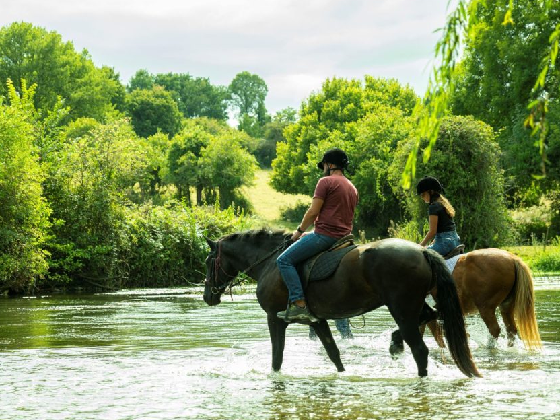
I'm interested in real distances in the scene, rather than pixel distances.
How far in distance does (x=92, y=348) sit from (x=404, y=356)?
4652mm

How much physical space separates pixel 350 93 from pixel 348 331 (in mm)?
68358

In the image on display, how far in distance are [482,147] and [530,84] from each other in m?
20.0

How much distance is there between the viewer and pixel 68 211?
28424 mm

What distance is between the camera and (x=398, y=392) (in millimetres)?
7939

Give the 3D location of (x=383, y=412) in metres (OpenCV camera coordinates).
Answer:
(0.90, 1.76, 6.95)

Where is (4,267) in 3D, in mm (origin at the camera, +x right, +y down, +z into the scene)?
(-8640, 1805, 24596)

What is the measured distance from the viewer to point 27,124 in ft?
85.1

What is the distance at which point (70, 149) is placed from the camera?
97.6ft

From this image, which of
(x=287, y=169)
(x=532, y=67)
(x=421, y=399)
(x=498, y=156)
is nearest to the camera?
(x=421, y=399)

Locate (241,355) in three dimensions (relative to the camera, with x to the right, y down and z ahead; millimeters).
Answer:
(-523, 1994, 10890)

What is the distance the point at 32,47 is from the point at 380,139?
35507mm

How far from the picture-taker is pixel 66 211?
28406 millimetres

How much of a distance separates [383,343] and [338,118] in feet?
218

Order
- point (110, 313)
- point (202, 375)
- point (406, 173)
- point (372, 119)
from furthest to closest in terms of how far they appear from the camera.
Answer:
point (372, 119) > point (110, 313) > point (202, 375) > point (406, 173)

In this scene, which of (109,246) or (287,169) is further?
(287,169)

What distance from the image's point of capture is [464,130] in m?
32.4

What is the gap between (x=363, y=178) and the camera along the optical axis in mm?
55716

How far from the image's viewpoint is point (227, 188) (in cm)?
6895

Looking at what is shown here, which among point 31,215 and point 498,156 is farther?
point 498,156

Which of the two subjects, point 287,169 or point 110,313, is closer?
point 110,313

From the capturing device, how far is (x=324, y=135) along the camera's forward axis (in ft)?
248

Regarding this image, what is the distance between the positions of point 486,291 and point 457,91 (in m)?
46.3
